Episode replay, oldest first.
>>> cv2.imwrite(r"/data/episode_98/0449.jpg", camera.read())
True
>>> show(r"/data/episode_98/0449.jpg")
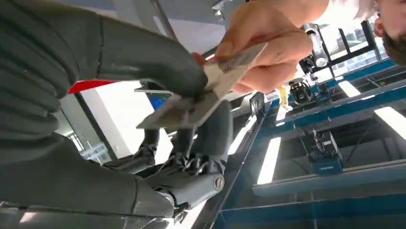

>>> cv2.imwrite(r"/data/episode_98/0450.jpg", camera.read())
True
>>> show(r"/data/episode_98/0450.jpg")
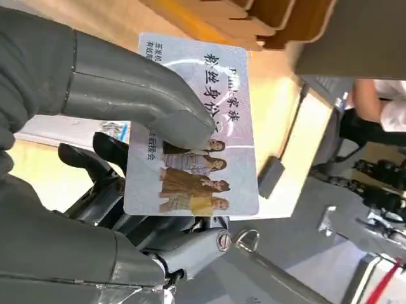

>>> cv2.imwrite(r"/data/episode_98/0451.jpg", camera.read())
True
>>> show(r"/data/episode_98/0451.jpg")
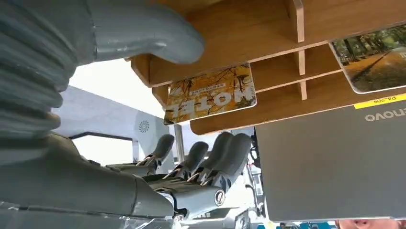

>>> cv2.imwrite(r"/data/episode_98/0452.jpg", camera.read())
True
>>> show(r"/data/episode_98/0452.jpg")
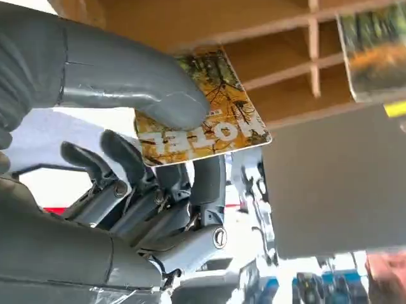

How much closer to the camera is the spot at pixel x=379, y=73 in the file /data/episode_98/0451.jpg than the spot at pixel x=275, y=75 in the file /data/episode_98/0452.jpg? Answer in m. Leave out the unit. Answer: 0.05
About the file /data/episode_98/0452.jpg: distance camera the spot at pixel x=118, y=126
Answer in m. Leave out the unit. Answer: 0.50
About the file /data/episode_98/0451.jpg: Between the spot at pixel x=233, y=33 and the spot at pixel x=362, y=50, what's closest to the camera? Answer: spot at pixel x=362, y=50
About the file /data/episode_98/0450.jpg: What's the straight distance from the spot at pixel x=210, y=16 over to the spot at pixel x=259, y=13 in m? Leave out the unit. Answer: 0.04
